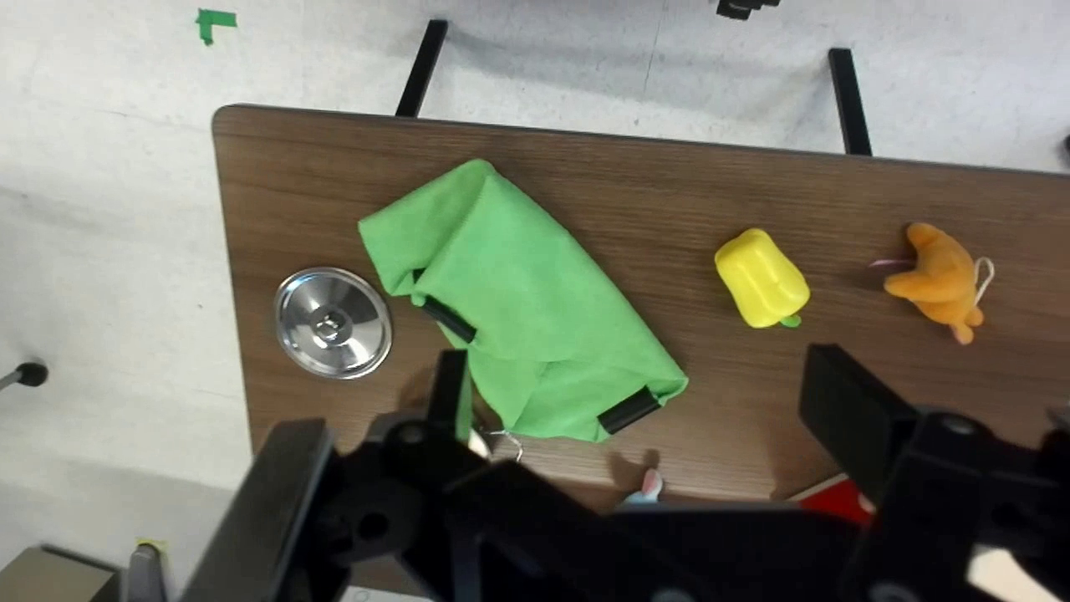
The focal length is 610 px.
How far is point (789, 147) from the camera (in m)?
1.080
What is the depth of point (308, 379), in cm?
51.0
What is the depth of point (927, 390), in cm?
44.3
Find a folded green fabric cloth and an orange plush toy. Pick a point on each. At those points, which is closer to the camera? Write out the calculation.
Folded green fabric cloth: at (536, 309), depth ~ 44.5 cm
Orange plush toy: at (940, 279), depth ~ 38.3 cm
Comparison: 38.3 < 44.5
Closer to the camera: orange plush toy
